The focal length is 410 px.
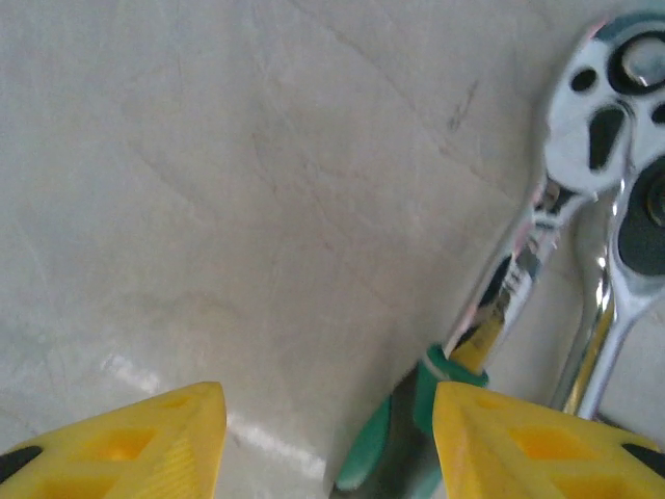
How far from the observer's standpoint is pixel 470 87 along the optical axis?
0.326ft

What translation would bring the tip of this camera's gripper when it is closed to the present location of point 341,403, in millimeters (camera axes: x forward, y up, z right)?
(23, -8, 3)

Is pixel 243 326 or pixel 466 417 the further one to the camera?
pixel 243 326

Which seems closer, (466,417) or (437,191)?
(466,417)

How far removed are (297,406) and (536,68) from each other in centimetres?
10.9

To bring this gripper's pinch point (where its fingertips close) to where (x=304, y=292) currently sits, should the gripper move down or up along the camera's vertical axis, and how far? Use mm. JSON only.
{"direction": "up", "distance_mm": 24}

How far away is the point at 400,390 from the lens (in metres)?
0.11

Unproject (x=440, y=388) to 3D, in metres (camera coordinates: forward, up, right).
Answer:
(0.089, -0.030, 0.025)

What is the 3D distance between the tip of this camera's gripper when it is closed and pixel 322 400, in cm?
2.4

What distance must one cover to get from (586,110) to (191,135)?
0.307 feet

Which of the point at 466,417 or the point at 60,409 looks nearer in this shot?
the point at 466,417

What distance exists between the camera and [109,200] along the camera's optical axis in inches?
3.88

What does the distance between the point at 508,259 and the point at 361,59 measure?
2.44 inches

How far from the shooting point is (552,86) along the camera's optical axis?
0.10 metres

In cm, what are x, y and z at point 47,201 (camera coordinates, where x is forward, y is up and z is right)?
(9.7, 1.2, -6.7)

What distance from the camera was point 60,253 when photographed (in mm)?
100

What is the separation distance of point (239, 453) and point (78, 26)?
116 mm

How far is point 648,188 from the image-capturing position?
0.310ft

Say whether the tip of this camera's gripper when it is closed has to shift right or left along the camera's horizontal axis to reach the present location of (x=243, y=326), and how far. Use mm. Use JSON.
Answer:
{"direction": "left", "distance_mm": 23}

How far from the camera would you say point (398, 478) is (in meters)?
0.10

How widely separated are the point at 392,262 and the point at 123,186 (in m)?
0.07

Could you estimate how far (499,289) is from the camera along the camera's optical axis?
0.10m

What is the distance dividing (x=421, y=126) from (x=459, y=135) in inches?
0.40

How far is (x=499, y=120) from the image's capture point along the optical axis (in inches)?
4.01

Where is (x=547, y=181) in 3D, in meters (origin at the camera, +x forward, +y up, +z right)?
(0.103, 0.018, 0.056)
